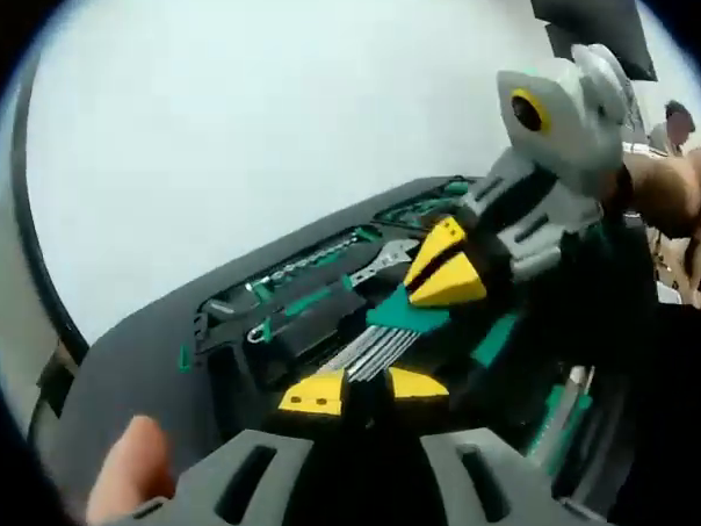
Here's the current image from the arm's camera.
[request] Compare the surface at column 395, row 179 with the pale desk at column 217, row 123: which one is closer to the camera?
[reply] the pale desk at column 217, row 123
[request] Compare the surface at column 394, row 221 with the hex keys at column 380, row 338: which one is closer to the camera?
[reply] the hex keys at column 380, row 338
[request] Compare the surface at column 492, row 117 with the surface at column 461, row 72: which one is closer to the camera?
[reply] the surface at column 461, row 72
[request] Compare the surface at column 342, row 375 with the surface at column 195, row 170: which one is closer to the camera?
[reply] the surface at column 342, row 375
